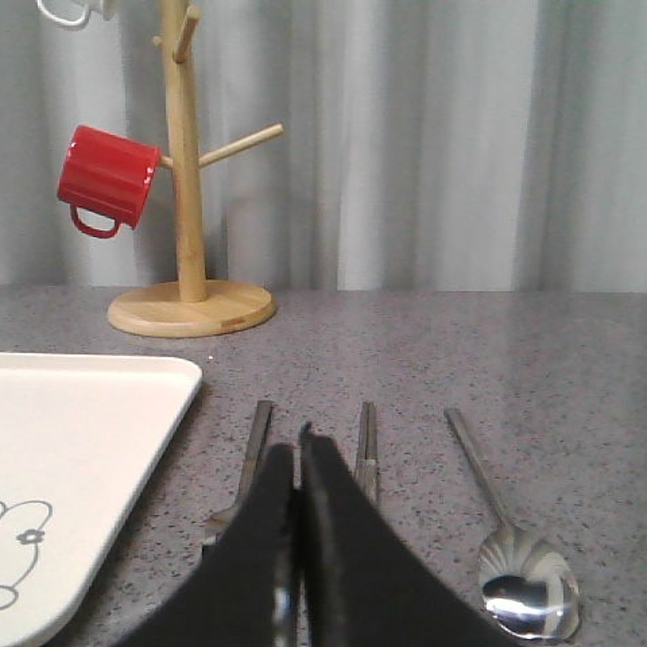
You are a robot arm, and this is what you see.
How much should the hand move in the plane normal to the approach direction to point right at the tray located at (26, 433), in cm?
left by 15.6; down by 13.1
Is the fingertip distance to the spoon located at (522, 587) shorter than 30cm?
yes
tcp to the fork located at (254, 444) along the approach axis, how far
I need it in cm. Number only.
22.1
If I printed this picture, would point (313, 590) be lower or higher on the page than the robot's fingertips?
lower
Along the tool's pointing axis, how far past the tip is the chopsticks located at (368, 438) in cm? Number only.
22.8
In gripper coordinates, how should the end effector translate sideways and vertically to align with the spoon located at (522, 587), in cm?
right by 8.5; down by 11.7
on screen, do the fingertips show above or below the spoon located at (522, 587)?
above
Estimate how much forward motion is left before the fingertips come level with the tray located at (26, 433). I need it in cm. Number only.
23.4
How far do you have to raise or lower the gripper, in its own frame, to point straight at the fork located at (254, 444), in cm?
down by 13.0
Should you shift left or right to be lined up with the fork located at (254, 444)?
left
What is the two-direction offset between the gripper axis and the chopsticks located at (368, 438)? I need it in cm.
right by 4.0; down by 13.0
